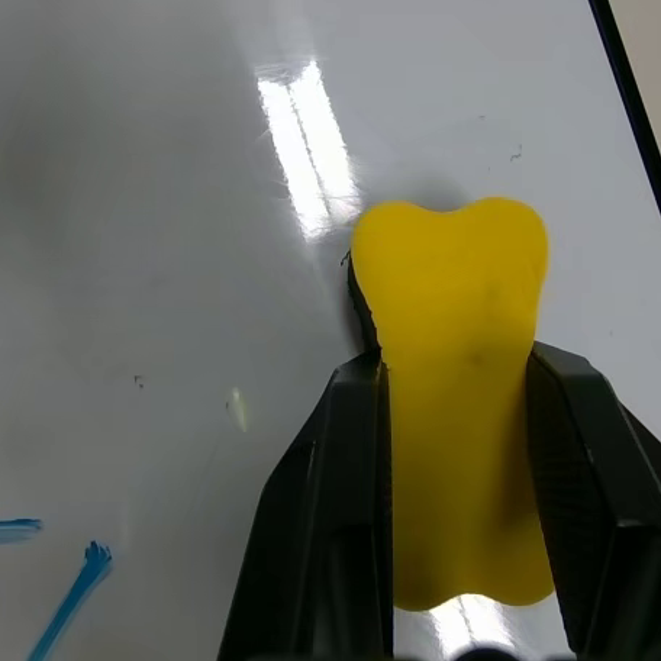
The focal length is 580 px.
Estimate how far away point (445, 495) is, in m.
0.089
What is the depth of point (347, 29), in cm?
11.9
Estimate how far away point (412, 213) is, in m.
0.091
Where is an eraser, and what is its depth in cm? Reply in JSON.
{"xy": [452, 387], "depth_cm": 9.0}
